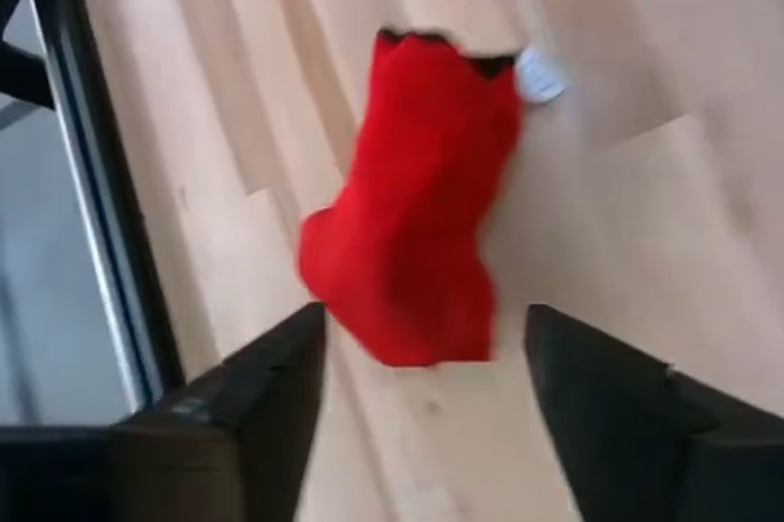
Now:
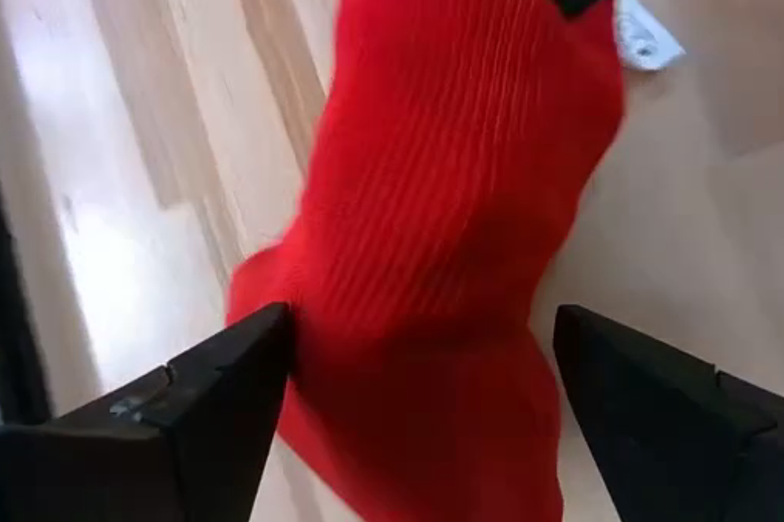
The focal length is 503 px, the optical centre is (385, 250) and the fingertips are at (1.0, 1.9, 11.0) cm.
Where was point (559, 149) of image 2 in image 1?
[481, 147]
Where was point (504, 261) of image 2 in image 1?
[453, 205]
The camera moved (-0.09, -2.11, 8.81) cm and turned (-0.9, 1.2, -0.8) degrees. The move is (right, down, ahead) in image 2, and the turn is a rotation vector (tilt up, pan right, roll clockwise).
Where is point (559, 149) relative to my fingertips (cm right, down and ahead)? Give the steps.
Match in image 1: (481, 147)
Lens distortion: small
Without the rotation = (481, 147) rotated by (0.9, -1.2, 0.8) degrees = (472, 140)
Shift in x = 472 - 559 = -87 px
Pixels from centre = 472 - 385 = 87 px
Depth = (focal length · move right - pixels from centre · move ahead) / shift = (503 · (-0.09) - 87 · 8.81) / (-87) = (-45.27 - 766.47) / (-87) = -811.74 / (-87) = 9.3 cm
Right of the camera = (x - centre x) · depth / focal length = (559 - 385) · 9.3 / 503 = 3.2 cm
Down from the camera = (y - centre y) · depth / focal length = (149 - 250) · 9.3 / 503 = -1.9 cm
From the fingertips = (right, down, depth) - fingertips = (3.2, -1.9, 9.3) - (1.0, 1.9, 11.0) = (2.2, -3.8, -1.7) cm
Between the fingers? no
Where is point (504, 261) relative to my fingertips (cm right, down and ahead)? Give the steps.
Match in image 1: (453, 205)
Lens distortion: small
Without the rotation = (453, 205) rotated by (0.9, -1.2, 0.8) degrees = (443, 198)
Shift in y = 198 - 261 = -63 px
Pixels from centre = 198 - 250 = -52 px
Depth = (focal length · move down - pixels from centre · move ahead) / shift = (503 · (-2.11) - (-52) · 8.81) / (-63) = (-1061.33 - (-458.12)) / (-63) = -603.21 / (-63) = 9.6 cm
Right of the camera = (x - centre x) · depth / focal length = (504 - 385) · 9.6 / 503 = 2.3 cm
Down from the camera = (y - centre y) · depth / focal length = (261 - 250) · 9.6 / 503 = 0.2 cm
From the fingertips = (right, down, depth) - fingertips = (2.3, 0.2, 9.6) - (1.0, 1.9, 11.0) = (1.3, -1.7, -1.4) cm
Between the fingers? no
